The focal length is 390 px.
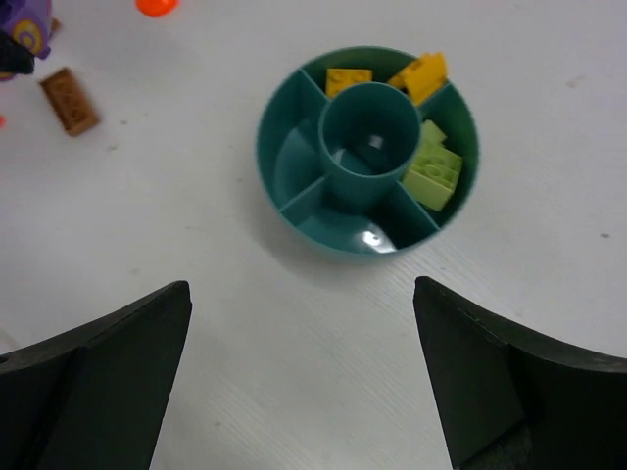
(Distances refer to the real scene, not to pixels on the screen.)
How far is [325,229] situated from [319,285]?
0.050 metres

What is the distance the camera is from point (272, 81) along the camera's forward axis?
1.214ft

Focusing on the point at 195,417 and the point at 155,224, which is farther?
the point at 155,224

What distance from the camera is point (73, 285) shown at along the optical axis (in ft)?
1.126

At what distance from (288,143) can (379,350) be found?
0.191 m

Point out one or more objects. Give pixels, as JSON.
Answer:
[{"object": "tub", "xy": [333, 240]}]

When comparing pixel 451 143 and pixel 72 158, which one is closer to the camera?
pixel 451 143

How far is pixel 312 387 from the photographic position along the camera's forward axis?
1.053 ft

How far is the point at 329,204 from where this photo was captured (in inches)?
12.13

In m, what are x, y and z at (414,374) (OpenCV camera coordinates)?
(0.082, 0.113, 0.320)

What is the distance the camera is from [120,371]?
3.77 inches

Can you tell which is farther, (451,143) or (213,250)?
(213,250)

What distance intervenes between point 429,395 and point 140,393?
0.268 m

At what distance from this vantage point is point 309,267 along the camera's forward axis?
33.8 cm

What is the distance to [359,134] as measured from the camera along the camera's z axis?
311 mm

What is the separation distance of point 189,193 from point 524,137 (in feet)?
1.020

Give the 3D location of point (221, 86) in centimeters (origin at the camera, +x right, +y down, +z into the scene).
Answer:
(-9.0, -14.6, 37.1)

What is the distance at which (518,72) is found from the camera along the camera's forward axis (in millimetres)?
363
